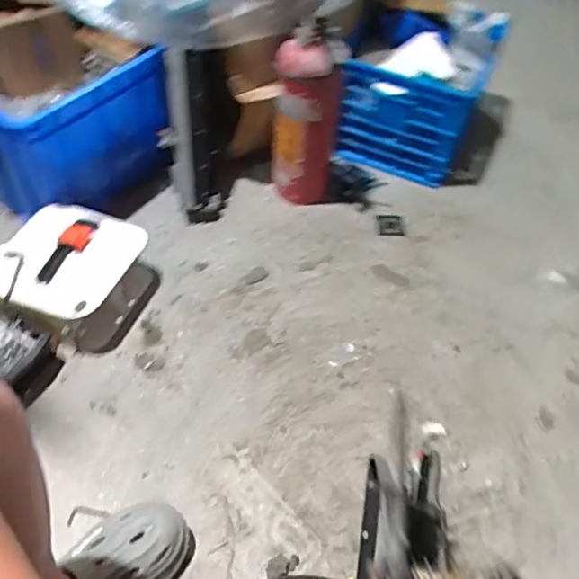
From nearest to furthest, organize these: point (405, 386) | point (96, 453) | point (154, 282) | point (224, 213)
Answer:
1. point (96, 453)
2. point (405, 386)
3. point (154, 282)
4. point (224, 213)

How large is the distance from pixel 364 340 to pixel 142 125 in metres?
0.670

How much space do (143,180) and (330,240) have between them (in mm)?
468

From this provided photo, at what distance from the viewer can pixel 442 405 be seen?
0.999 m

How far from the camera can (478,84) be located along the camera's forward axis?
1.352 meters

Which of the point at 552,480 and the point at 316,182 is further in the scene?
the point at 316,182

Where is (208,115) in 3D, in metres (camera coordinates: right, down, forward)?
(-0.183, -0.392, 1.233)

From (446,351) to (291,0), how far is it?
0.802m

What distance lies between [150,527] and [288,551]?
210mm

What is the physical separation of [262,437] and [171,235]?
528mm

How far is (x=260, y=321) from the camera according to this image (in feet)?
3.628

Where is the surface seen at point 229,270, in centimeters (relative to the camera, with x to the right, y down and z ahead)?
(-13.1, -4.2, 119.9)

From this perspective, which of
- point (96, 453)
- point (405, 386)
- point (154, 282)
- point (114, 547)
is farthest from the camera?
point (154, 282)

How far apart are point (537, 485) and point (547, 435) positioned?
0.340ft

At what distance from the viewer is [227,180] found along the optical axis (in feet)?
4.507

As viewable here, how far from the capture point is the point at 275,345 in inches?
41.95

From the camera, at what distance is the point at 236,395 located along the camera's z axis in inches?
39.04

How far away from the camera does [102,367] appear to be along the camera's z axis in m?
1.015

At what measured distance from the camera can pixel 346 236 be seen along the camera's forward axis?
127.9 cm

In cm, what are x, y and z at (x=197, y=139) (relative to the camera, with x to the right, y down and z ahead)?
(-21.3, -34.6, 126.3)

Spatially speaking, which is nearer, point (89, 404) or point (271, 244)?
point (89, 404)

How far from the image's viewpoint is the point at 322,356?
1.058 m

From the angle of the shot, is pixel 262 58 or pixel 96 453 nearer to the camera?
pixel 96 453
